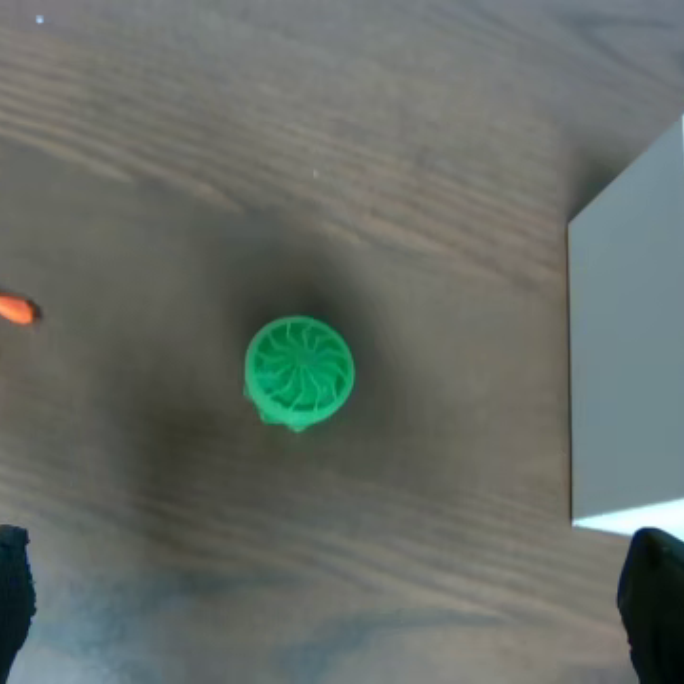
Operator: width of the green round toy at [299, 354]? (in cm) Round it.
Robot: Roughly 5 cm.
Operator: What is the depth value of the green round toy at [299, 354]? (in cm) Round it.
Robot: Roughly 29 cm.
